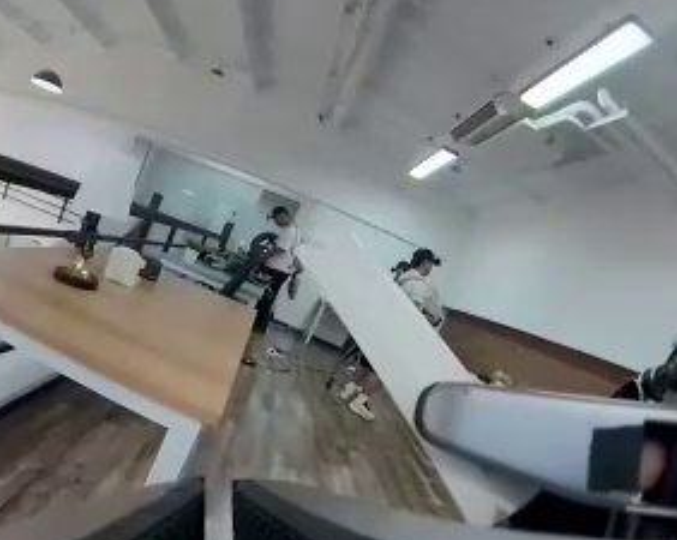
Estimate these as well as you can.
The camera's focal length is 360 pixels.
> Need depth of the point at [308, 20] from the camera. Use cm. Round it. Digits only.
370
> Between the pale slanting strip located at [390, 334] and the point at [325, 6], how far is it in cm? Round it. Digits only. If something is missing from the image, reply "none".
421
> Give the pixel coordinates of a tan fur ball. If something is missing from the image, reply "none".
none
